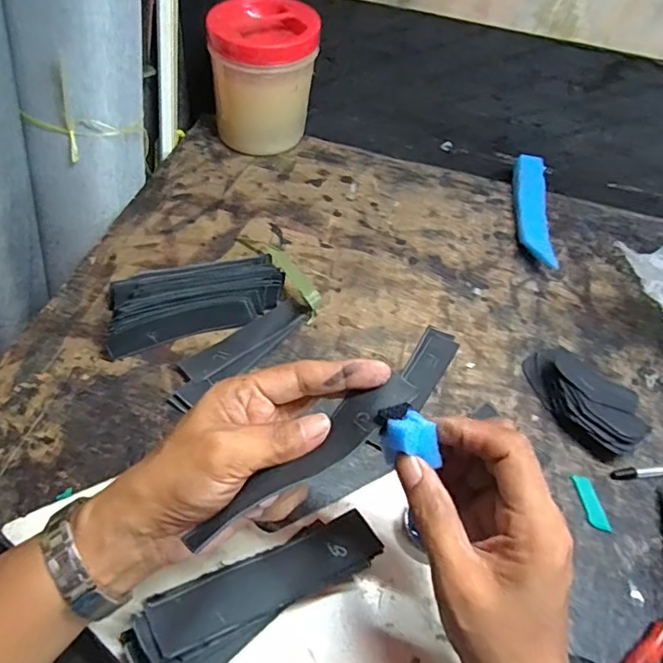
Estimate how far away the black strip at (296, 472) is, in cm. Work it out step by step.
Edges: (193, 553), (403, 380)
Real span ≈ 13.6 cm
Span in the image = √((403 − 193)² + (553 − 380)²) = 272 px
Focal length ≈ 530 px
Depth = focal length × real span ÷ span in the image = 530 × 13.6 ÷ 272 = 26.5 cm
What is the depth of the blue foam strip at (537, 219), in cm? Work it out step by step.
Edges: (526, 155), (540, 263)
Real span ≈ 12.1 cm
Span in the image = √((540 − 526)² + (263 − 155)²) = 109 px
Depth = focal length × real span ÷ span in the image = 530 × 12.1 ÷ 109 = 58.8 cm
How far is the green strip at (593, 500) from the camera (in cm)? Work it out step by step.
Edges: (580, 475), (602, 531)
Real span ≈ 4.5 cm
Span in the image = √((602 − 580)² + (531 − 475)²) = 60 px
Depth = focal length × real span ÷ span in the image = 530 × 4.5 ÷ 60 = 39.8 cm
